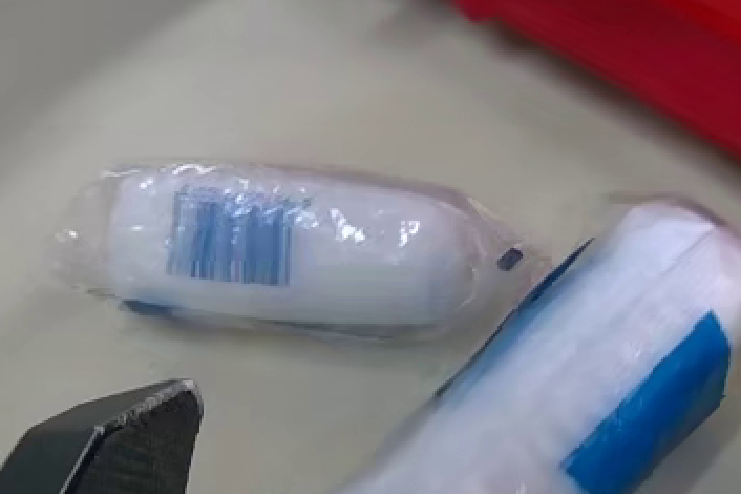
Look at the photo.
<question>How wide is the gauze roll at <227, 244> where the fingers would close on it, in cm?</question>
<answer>I'd say 3.0 centimeters.</answer>
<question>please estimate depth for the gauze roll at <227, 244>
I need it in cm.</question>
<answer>It's roughly 15.5 centimeters from the lens.</answer>
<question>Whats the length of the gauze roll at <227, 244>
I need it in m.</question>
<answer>0.100 meters or so.</answer>
